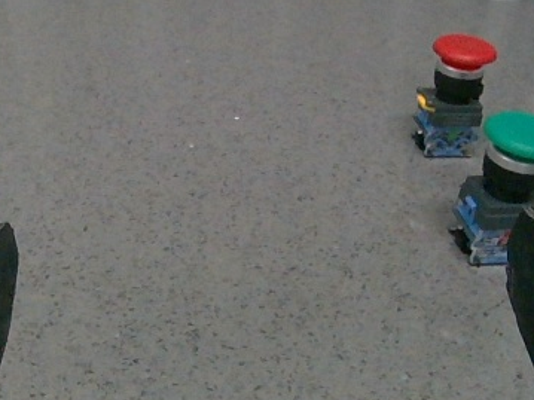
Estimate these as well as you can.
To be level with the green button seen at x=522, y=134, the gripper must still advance 16.1 centimeters.
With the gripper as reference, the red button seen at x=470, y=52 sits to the right.
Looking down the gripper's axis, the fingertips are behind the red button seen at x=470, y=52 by 25.6 centimeters.
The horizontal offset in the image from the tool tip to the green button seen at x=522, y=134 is 14.6 centimeters right.
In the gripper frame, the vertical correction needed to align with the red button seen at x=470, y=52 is 8.4 centimeters down.
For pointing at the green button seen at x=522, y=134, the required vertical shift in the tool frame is down.
